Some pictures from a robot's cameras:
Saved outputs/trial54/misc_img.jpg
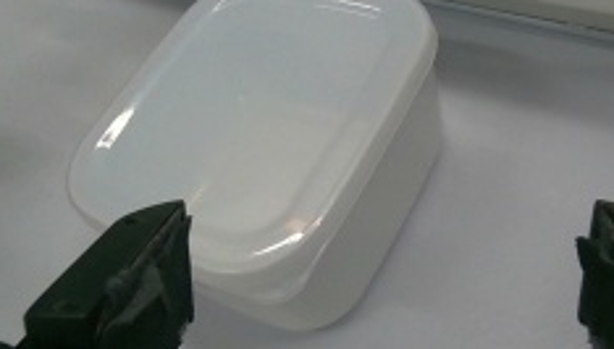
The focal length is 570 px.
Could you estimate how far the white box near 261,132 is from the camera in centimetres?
Approx. 19.3 centimeters.

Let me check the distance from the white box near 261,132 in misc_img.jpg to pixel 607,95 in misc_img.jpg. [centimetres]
Approx. 14.5 centimeters.

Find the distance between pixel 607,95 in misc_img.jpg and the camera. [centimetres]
Approx. 22.9 centimeters.

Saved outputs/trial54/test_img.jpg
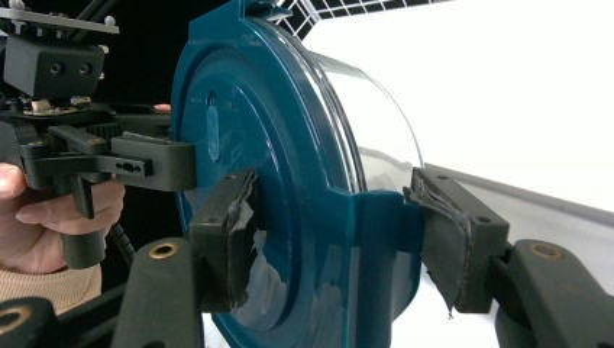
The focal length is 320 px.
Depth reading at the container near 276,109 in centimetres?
Approx. 8.7 centimeters.

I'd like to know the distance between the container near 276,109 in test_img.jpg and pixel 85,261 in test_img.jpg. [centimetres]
Approx. 22.5 centimeters.

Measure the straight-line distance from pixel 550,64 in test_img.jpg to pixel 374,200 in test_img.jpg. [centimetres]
Approx. 45.8 centimeters.

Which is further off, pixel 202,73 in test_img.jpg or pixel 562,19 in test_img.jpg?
Pixel 562,19 in test_img.jpg.

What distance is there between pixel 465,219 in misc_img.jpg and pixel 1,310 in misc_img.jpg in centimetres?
Approx. 22.0 centimeters.

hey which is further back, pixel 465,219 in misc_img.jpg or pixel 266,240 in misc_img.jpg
Pixel 465,219 in misc_img.jpg.

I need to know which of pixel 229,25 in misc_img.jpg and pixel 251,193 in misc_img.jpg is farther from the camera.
Pixel 229,25 in misc_img.jpg.

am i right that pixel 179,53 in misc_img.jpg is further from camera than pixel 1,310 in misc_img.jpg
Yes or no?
No.

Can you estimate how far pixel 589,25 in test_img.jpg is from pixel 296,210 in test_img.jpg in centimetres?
Approx. 50.6 centimeters.

